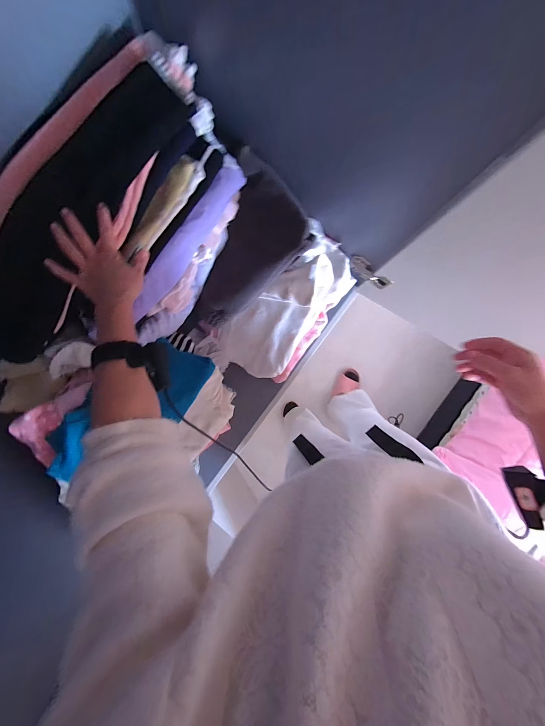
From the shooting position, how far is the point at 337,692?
0.461 ft

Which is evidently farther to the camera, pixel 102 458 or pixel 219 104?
pixel 219 104

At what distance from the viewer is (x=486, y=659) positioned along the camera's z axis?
0.147 m

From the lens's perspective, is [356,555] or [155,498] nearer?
[356,555]

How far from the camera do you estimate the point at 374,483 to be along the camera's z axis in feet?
0.915

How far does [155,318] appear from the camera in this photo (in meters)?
0.543

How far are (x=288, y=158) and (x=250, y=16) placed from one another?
196 mm

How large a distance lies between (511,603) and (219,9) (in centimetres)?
75.8

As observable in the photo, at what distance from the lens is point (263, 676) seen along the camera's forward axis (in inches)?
6.35

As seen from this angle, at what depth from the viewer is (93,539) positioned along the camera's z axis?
0.703 ft

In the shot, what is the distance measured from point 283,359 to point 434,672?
50.8 centimetres

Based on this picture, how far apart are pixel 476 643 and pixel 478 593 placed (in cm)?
3.0

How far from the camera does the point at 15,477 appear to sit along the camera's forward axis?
2.178 feet

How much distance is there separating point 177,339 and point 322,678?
550 mm

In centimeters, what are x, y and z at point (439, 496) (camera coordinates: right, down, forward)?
(19.3, 15.5, 31.9)

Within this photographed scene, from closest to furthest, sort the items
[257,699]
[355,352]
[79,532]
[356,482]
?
[257,699]
[79,532]
[356,482]
[355,352]

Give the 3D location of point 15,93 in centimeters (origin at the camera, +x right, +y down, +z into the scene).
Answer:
(-42.6, -44.8, 45.9)

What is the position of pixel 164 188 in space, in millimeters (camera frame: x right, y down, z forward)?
(-174, -279, 442)

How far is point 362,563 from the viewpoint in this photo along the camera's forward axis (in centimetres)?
19.9

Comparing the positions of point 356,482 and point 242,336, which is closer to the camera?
point 356,482

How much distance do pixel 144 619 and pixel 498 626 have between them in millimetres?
212

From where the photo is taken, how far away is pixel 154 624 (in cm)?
17.2

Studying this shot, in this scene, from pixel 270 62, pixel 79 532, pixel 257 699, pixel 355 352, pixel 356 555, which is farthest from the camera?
pixel 355 352
